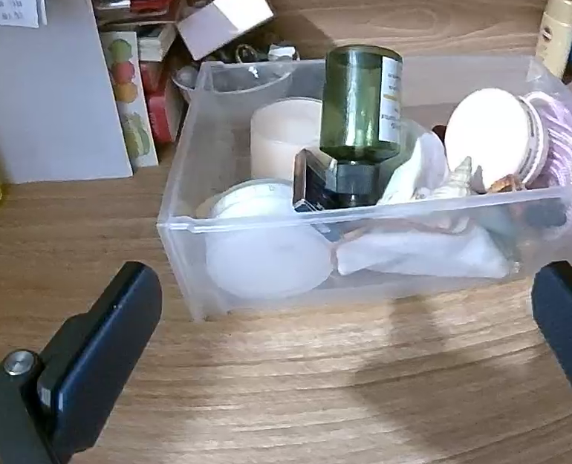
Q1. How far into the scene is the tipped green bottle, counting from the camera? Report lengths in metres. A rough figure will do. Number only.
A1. 0.21

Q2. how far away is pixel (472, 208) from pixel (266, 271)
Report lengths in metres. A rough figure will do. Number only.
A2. 0.10

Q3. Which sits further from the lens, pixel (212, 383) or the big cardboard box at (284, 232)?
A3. not in view

